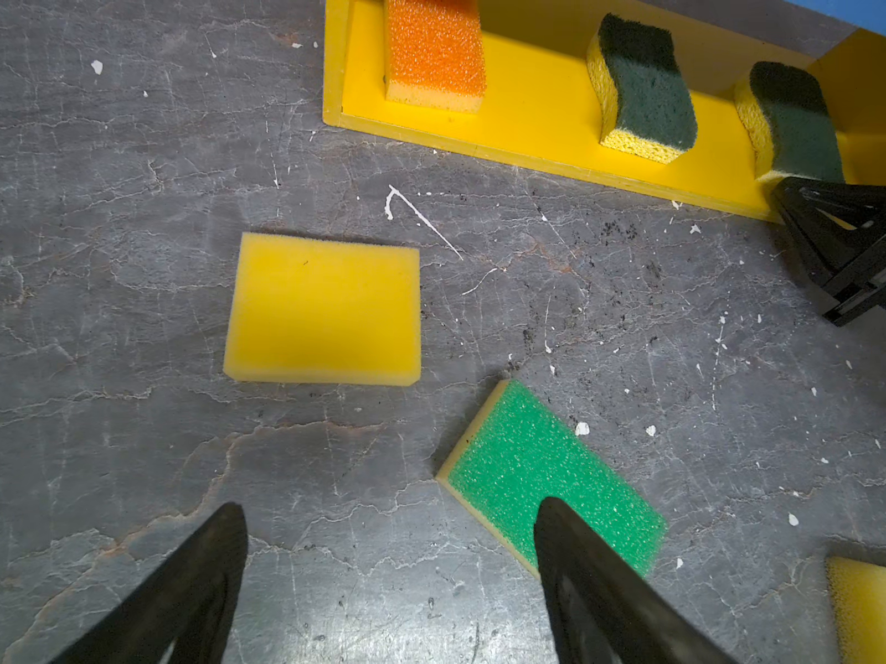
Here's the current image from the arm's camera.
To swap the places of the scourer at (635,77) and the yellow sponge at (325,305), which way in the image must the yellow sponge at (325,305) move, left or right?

right

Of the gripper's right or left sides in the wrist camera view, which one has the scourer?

right

